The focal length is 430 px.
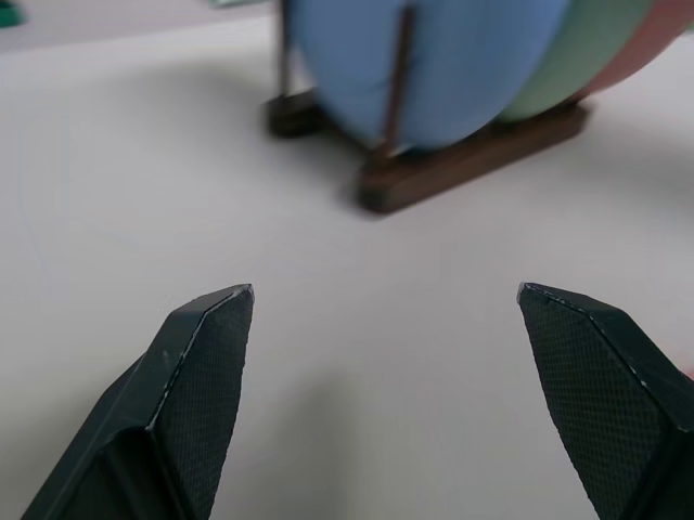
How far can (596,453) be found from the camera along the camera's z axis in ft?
0.23

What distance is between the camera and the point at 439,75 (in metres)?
0.17

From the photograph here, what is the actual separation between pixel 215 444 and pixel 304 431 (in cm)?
4.7

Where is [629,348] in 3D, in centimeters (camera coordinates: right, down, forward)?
(4.5, 1.4, 6.7)

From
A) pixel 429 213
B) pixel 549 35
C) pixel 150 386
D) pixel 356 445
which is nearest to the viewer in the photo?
pixel 150 386

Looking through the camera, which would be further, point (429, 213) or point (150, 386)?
point (429, 213)

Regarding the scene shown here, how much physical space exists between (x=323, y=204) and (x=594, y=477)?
16.6 cm

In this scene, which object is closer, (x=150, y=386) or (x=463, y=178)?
(x=150, y=386)

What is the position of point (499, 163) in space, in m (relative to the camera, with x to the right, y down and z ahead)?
(0.090, -0.059, 0.252)

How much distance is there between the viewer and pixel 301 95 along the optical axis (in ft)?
0.87

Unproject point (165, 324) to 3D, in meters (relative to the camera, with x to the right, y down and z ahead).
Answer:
(-0.031, 0.011, 0.073)

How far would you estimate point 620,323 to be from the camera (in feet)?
0.24

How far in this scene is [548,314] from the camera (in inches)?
3.52

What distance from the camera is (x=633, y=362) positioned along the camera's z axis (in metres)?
0.07

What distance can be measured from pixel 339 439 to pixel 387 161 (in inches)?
5.14

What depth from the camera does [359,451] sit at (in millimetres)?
118

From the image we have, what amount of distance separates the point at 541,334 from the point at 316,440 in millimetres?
65

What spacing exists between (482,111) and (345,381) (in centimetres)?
13.0

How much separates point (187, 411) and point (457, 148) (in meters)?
0.21

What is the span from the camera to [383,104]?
194 millimetres

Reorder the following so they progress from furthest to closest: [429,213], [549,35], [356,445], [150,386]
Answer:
1. [429,213]
2. [549,35]
3. [356,445]
4. [150,386]

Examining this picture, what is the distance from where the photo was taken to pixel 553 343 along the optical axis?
87 mm

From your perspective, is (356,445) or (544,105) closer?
(356,445)
